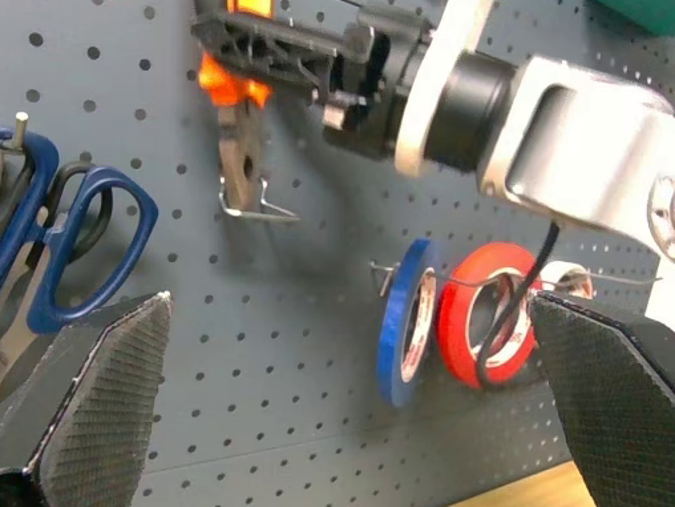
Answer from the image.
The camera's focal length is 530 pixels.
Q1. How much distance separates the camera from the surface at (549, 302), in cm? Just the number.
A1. 10.4

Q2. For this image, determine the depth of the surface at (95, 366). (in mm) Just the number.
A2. 70

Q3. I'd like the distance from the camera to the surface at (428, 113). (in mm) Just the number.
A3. 209

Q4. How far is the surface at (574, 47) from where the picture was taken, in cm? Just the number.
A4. 47.0

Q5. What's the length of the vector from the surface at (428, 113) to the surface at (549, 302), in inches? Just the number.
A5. 4.9

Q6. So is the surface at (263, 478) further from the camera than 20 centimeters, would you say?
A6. Yep.

